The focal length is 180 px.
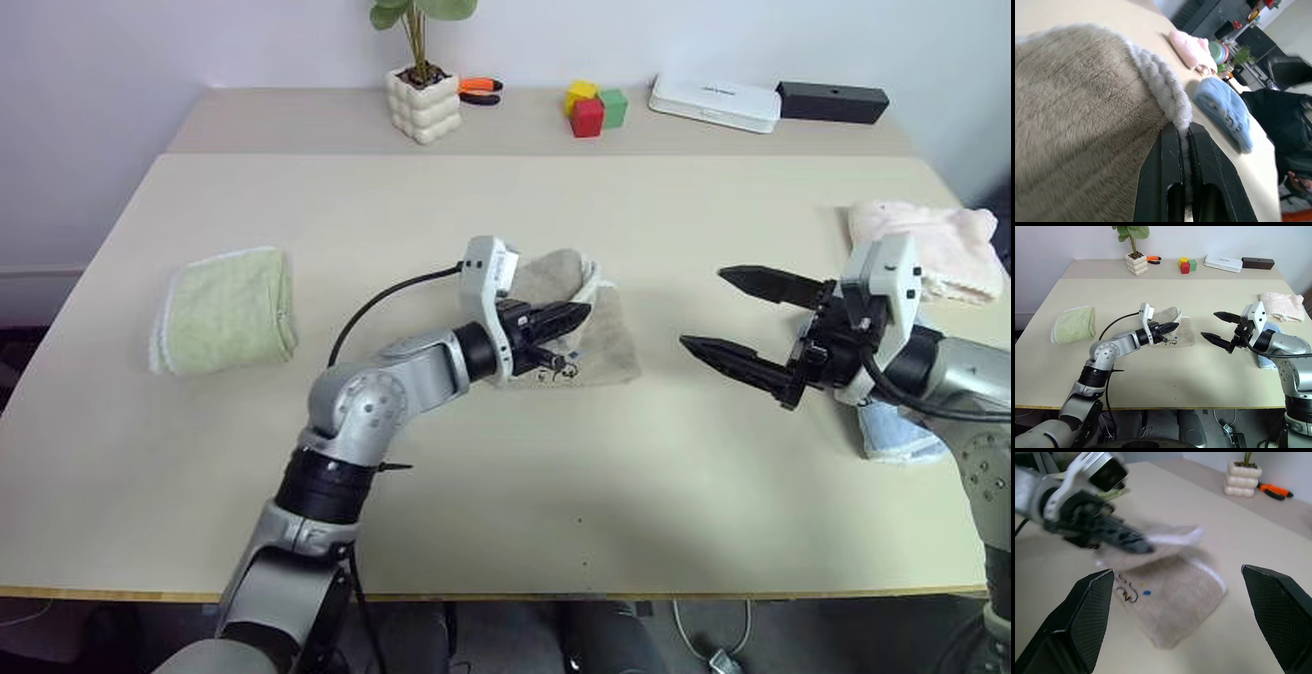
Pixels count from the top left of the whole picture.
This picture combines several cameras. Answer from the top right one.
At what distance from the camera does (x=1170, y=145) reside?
7.1cm

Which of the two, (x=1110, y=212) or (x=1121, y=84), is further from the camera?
(x=1121, y=84)

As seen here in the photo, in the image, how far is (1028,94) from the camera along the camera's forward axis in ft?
0.289

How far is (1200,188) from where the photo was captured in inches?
2.37

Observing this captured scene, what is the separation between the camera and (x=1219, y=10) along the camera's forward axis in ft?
3.324

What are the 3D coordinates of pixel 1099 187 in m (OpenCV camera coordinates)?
(-0.028, 0.033, 0.078)

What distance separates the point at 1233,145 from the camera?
0.362 m

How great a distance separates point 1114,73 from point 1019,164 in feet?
0.198

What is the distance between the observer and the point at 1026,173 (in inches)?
3.07

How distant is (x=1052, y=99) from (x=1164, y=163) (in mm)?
64

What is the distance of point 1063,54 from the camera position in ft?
0.312

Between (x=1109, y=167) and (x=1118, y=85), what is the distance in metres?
0.043

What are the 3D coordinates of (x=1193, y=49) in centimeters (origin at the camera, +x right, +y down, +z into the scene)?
(8.0, -16.4, 48.1)

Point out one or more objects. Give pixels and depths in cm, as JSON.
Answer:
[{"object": "fluffy beige-tan terry cloth towel", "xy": [1075, 138], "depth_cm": 8.5}]

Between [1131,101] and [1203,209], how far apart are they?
0.061 metres

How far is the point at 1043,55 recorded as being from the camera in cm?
9.4
